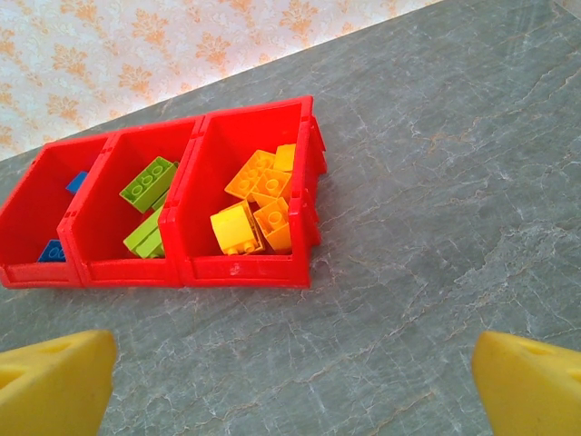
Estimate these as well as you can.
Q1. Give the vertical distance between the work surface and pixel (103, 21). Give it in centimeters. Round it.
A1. 13

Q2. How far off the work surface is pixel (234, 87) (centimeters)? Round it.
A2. 0

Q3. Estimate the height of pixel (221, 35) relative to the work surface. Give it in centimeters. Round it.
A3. 5

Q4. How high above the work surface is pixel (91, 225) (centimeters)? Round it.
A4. 5

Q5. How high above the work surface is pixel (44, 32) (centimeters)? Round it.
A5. 14

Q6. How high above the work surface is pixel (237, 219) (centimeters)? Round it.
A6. 6

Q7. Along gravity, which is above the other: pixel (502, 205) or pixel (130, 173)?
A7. pixel (130, 173)

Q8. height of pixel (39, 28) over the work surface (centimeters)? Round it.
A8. 15

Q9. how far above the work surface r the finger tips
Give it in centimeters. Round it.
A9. 20

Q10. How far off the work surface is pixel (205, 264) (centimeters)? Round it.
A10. 5

